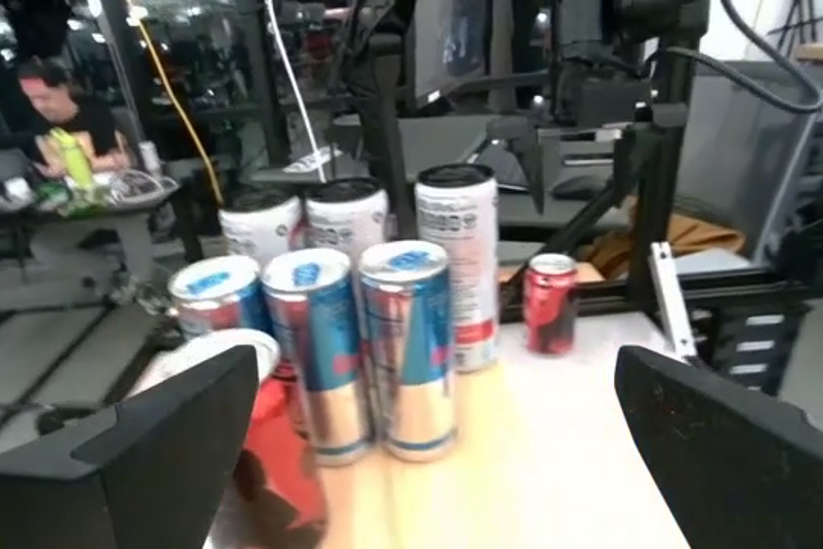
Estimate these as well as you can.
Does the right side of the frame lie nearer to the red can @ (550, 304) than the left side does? yes
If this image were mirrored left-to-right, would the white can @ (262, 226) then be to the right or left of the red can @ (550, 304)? right
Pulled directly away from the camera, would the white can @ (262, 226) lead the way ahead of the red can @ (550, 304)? no
